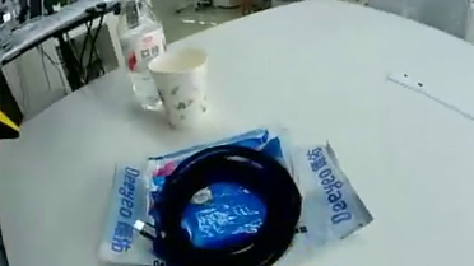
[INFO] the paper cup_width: 0.054 m
